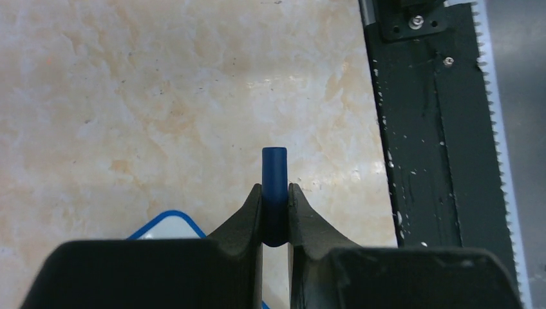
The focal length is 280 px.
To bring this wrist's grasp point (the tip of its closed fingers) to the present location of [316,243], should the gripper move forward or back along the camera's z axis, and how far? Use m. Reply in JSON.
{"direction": "back", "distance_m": 0.075}

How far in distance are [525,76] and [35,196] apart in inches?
21.08

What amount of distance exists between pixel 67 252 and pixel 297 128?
26.8 centimetres

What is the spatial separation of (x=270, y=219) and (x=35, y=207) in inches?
11.95

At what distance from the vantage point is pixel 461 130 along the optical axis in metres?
0.295

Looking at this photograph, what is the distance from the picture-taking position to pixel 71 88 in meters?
0.287

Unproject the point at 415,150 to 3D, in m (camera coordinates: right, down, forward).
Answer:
(0.148, -0.004, 0.296)

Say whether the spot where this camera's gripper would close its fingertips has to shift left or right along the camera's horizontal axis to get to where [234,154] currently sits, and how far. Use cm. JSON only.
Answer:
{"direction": "left", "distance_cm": 4.6}

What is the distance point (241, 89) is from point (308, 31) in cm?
9.5

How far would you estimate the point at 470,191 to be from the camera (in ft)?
0.965

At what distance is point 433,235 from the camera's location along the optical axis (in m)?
0.297

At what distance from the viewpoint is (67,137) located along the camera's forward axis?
287mm

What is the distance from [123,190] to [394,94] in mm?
303

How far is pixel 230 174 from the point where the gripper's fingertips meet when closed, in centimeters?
15.2

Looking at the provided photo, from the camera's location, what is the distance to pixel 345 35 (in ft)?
0.972

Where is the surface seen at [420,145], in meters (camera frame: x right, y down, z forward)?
(0.153, -0.009, 0.296)

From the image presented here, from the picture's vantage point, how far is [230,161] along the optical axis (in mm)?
293

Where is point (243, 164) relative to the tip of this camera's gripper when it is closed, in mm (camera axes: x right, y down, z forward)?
(-36, -9, 144)

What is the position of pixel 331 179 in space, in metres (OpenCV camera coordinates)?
(0.057, 0.026, 0.296)

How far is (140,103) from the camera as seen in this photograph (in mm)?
290

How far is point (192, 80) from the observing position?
291mm

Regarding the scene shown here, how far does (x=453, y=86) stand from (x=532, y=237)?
0.185 metres
